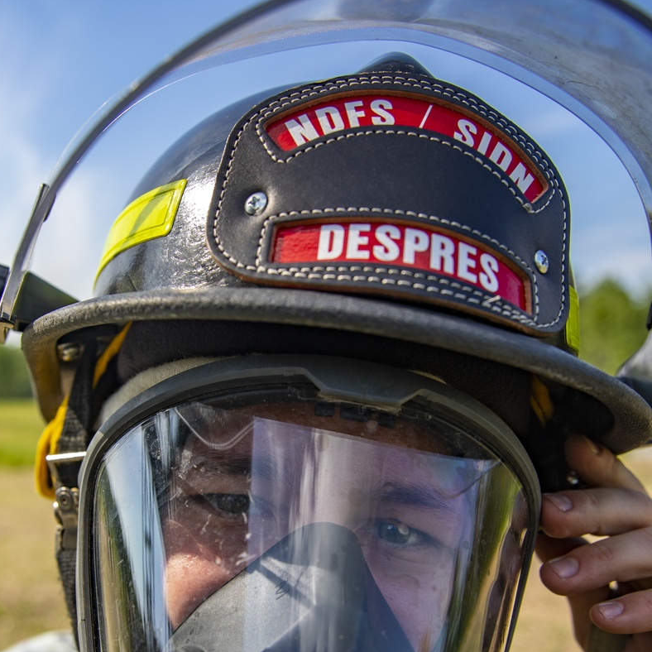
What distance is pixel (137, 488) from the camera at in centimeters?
38.3 centimetres
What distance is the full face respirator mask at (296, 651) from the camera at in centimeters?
33.2 centimetres
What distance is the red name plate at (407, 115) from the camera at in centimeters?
37.2 centimetres
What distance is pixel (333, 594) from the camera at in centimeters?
34.1 centimetres
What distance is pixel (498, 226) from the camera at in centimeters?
36.9 centimetres
